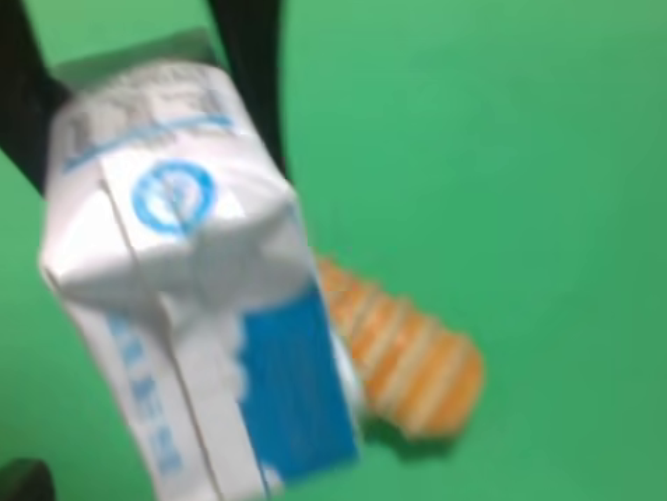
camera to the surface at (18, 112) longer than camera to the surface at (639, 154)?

no

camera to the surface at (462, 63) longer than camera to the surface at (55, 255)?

yes

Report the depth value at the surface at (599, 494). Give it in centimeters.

Around 45.3 cm.

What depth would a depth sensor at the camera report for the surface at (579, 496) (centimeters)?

Estimated at 45.2 cm.

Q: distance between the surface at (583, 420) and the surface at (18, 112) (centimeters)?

Around 37.4 cm, point to point.

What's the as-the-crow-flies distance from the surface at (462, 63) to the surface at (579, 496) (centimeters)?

Somewhere around 26.0 cm.

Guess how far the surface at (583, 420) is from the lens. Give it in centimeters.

Its depth is about 46.4 cm.

